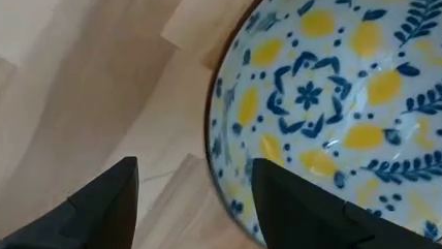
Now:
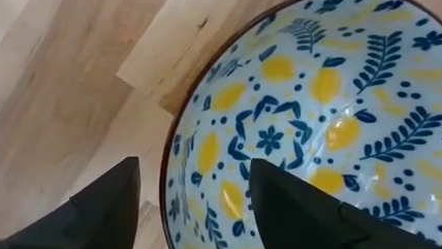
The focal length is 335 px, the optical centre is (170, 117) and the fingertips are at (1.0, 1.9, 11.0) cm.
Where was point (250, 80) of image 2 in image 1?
[288, 35]
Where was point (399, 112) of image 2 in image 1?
out of view
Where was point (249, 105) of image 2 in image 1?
[287, 61]
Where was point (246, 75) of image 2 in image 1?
[284, 31]
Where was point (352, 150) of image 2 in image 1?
[394, 104]
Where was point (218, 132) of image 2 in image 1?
[257, 87]
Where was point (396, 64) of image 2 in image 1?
[440, 12]
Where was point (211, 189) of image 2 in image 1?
[251, 140]
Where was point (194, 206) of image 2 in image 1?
[235, 152]
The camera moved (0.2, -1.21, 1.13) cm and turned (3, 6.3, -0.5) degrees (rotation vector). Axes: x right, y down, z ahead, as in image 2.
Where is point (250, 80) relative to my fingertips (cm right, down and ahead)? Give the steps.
Same point in image 1: (288, 35)
Lens distortion: small
Without the rotation = (288, 35) rotated by (-3, -6.3, 0.5) degrees = (248, 56)
Disparity in y = 56 - 80 = -24 px
Pixels from centre = 56 - 117 = -61 px
Depth = (focal length * move down - pixels from centre * move ahead) / disparity = (335 * (-1.21) - (-61) * 1.13) / (-24) = (-405.35 - (-68.93)) / (-24) = -336.42 / (-24) = 14.0 cm
Right of the camera = (x - centre x) * depth / focal length = (250 - 170) * 14.0 / 335 = 3.3 cm
Down from the camera = (y - centre y) * depth / focal length = (80 - 117) * 14.0 / 335 = -1.5 cm
From the fingertips = (right, down, depth) - fingertips = (3.3, -1.5, 14.0) - (1.0, 1.9, 11.0) = (2.3, -3.4, 3.0) cm
Would closing now pinch that exact spot? no
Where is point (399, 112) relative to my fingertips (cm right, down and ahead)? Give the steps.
Same point in image 1: out of view, so can't triangulate
Depth by eye: about 13.9 cm
Right of the camera = (x - centre x) * depth / focal length = (399 - 170) * 13.9 / 335 = 9.5 cm
Down from the camera = (y - centre y) * depth / focal length = (112 - 117) * 13.9 / 335 = -0.2 cm
From the fingertips = (right, down, depth) - fingertips = (9.5, -0.2, 13.9) - (1.0, 1.9, 11.0) = (8.5, -2.1, 2.9) cm
Would closing now pinch that exact spot? no
